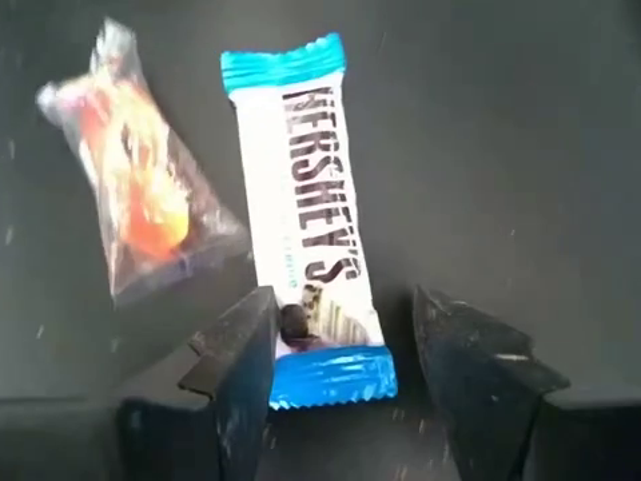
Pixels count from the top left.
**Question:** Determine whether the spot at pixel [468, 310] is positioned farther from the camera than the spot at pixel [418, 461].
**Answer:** No.

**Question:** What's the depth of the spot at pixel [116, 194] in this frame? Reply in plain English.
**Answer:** Depth: 11.0 cm.

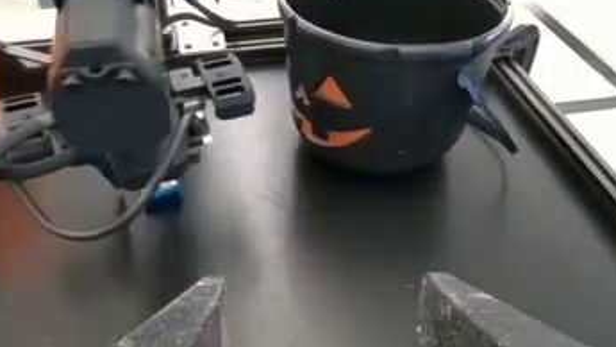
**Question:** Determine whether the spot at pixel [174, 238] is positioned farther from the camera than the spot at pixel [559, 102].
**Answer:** No.

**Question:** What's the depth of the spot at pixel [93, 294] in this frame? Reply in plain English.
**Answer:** Depth: 39.9 cm.

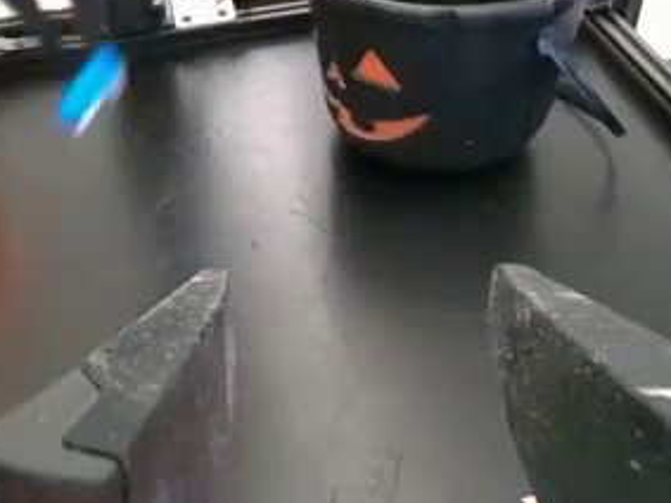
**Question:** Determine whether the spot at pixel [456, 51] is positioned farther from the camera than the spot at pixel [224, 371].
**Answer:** Yes.

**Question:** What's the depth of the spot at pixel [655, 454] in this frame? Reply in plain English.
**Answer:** Depth: 7.1 cm.

